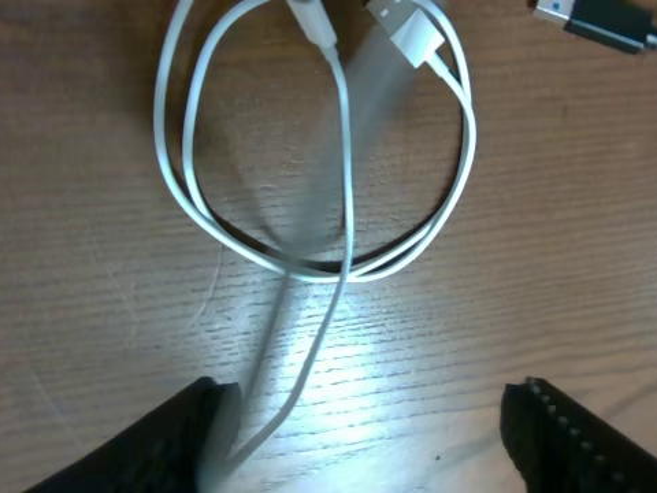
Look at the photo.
Of the surface at (546, 67) and the surface at (99, 466), which is a longer way from the camera? Answer in a sentence. The surface at (546, 67), it's more distant.
How far away from the viewer does the surface at (288, 273) sit? Answer in a sentence. Its depth is about 6.8in.
From the camera, how far is the surface at (329, 267)? Tell me briefly. Estimated at 6.8in.
Tell me the distance between the camera and the surface at (82, 430). Tell me briefly. 7.1in, roughly.
